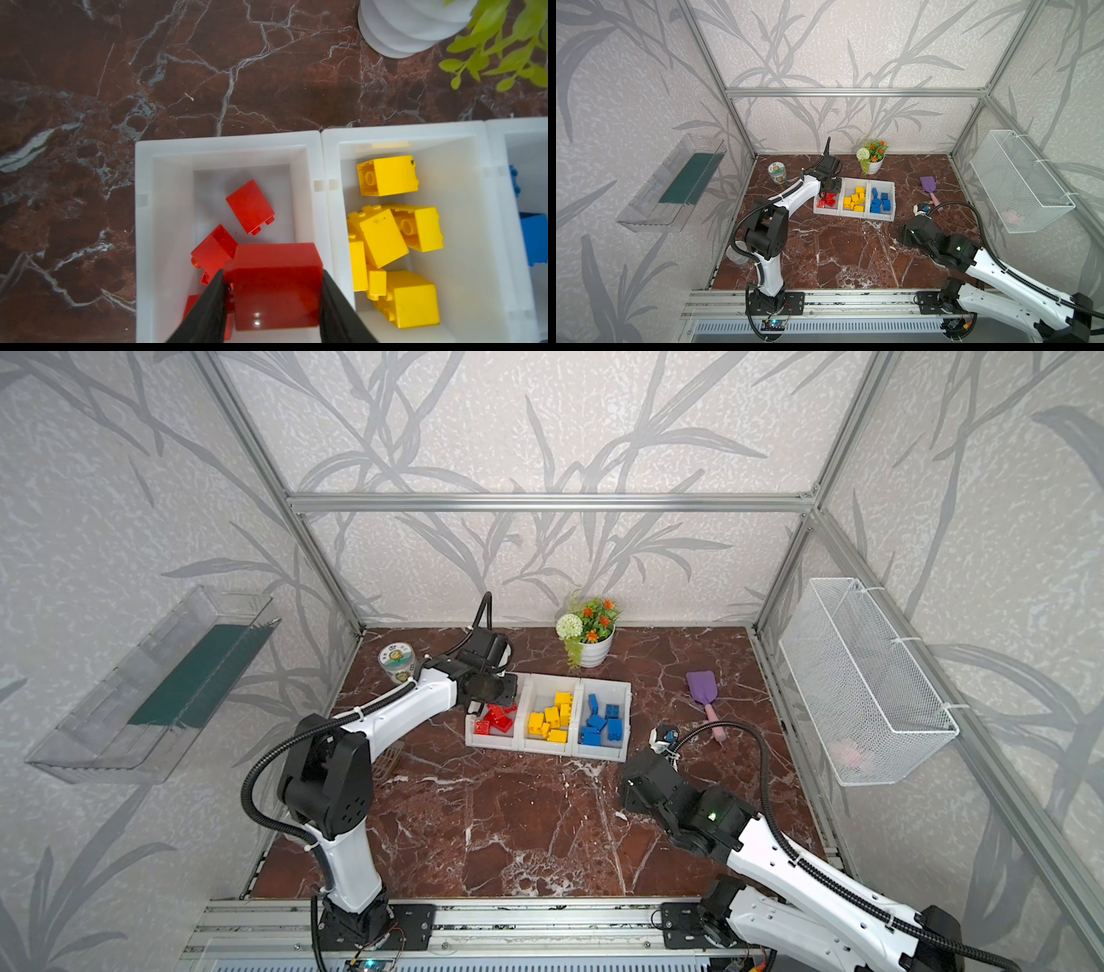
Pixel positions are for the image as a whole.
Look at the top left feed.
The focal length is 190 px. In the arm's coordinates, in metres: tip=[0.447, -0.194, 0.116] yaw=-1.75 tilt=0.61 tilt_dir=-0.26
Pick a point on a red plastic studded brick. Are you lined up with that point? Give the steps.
Red plastic studded brick: pixel (276, 284)
Going straight down, the gripper lands at: (271, 282)
Gap right in the picture ≈ 0.001 m
Gap up in the picture ≈ 0.003 m
Picture right, in the arm's axes = (cos(yaw), sin(yaw)) = (cos(-1.75), sin(-1.75)) = (-0.178, -0.984)
Picture up, in the arm's axes = (-sin(yaw), cos(yaw)) = (0.984, -0.178)
Move = gap right × picture right + gap up × picture up = 0.001 × (-0.178, -0.984) + 0.003 × (0.984, -0.178) = (0.003, -0.002) m
New position = tip + move = (0.447, -0.194) + (0.003, -0.002) = (0.450, -0.196) m
Length of the move = √(0.003² + (-0.002)²) = 0.004 m
Lined up (within 0.02 m)? 0.004 < 0.02, so yes
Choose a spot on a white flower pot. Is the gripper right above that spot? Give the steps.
White flower pot: pixel (406, 26)
Going straight down, the gripper lands at: (271, 282)
Gap right in the picture ≈ 0.127 m
Gap up in the picture ≈ 0.183 m
Picture right, in the arm's axes = (cos(yaw), sin(yaw)) = (cos(-1.75), sin(-1.75)) = (-0.178, -0.984)
Picture up, in the arm's axes = (-sin(yaw), cos(yaw)) = (0.984, -0.178)
Move = gap right × picture right + gap up × picture up = 0.127 × (-0.178, -0.984) + 0.183 × (0.984, -0.178) = (0.157, -0.158) m
New position = tip + move = (0.447, -0.194) + (0.157, -0.158) = (0.604, -0.352) m
Length of the move = √(0.157² + (-0.158)²) = 0.223 m
Lined up (within 0.02 m)? 0.223 ≥ 0.02, so no
